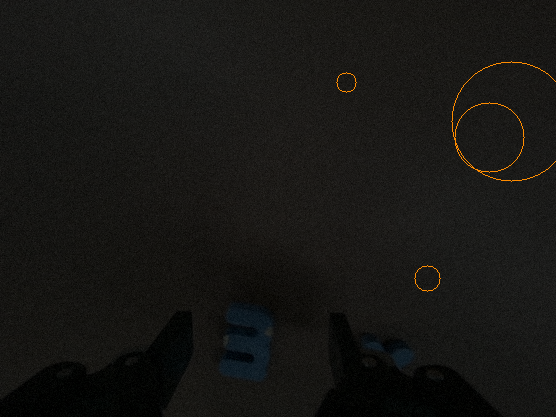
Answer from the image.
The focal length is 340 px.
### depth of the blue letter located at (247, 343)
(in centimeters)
approx. 16.3 centimeters

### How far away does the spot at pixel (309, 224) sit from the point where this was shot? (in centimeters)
approx. 16.4 centimeters

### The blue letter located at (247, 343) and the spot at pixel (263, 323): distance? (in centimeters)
approx. 1.3 centimeters

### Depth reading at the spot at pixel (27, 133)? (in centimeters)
approx. 16.3 centimeters

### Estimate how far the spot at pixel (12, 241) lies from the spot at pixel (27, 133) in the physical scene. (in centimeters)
approx. 5.5 centimeters

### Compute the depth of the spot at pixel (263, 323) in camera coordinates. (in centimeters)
approx. 16.2 centimeters

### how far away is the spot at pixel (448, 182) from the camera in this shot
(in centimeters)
approx. 15.9 centimeters

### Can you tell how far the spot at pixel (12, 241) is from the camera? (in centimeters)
approx. 17.0 centimeters

